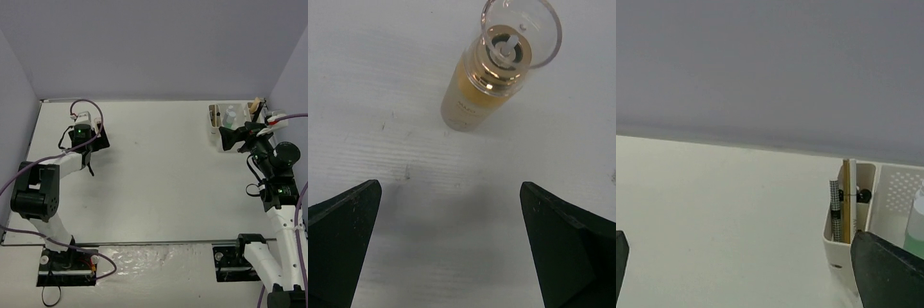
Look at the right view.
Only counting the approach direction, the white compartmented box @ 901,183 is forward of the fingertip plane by 25 cm.
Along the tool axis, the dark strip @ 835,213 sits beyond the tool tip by 17 cm.
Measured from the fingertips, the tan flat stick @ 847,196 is 30 cm away.
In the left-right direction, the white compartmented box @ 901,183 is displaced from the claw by 22 cm to the right.
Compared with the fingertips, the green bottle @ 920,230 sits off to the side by 21 cm to the right.
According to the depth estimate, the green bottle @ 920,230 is 43 cm from the camera.
